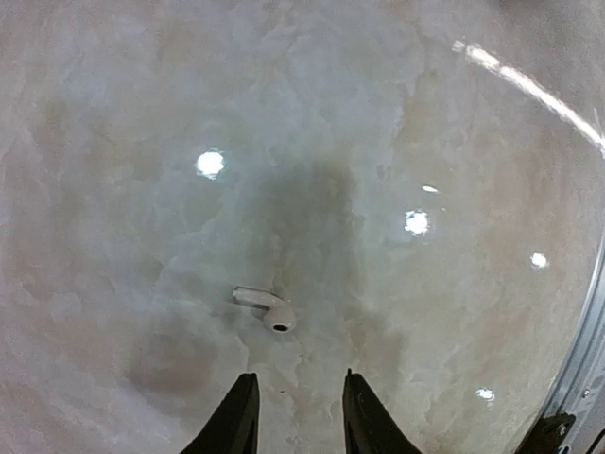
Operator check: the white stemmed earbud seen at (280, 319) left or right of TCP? left
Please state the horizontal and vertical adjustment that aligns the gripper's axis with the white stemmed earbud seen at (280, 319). 0.010 metres to the left; 0.022 metres down
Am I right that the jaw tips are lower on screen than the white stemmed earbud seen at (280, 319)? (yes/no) yes
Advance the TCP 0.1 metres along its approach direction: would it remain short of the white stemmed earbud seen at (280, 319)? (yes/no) no
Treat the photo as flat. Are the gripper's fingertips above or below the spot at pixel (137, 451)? above
